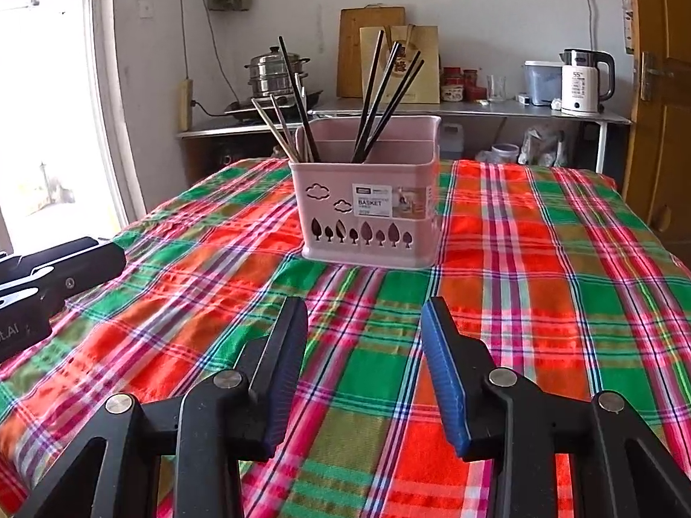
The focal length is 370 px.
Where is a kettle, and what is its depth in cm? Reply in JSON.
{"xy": [580, 72], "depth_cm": 105.4}
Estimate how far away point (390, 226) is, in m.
0.369
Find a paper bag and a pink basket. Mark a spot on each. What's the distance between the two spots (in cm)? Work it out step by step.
Paper bag: pixel (416, 37), depth ≈ 132.6 cm
Pink basket: pixel (372, 214), depth ≈ 36.8 cm
Gap in the image plane ≈ 72.4 cm
Depth gap = 132.6 − 36.8 = 95.8 cm
Straight-line distance = √(gap in the image plane² + depth gap²) = √(72.4² + 95.8²) = 120.1 cm
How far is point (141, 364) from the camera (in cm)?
25.4
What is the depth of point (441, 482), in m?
0.165
